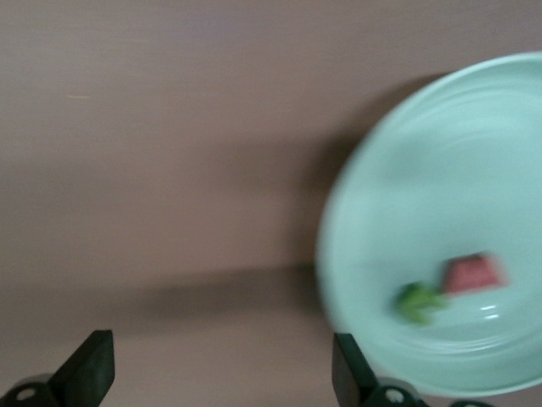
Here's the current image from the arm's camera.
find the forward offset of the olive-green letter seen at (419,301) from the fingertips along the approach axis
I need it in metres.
I'd say 0.066m.
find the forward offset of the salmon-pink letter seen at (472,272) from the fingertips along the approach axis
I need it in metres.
I'd say 0.065m.
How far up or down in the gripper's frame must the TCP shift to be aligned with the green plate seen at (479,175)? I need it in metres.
Shift 0.071m up.
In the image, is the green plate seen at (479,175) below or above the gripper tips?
In the image, the green plate seen at (479,175) is above the gripper tips.
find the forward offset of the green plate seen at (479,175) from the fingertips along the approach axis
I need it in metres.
I'd say 0.059m.
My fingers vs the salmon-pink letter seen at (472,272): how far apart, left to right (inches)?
That's 5.8in to the right.
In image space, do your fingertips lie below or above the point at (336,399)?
In the picture, the fingertips are above the point at (336,399).
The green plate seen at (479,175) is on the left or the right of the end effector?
Pretty sure it's right.
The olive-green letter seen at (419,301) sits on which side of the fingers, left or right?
The answer is right.
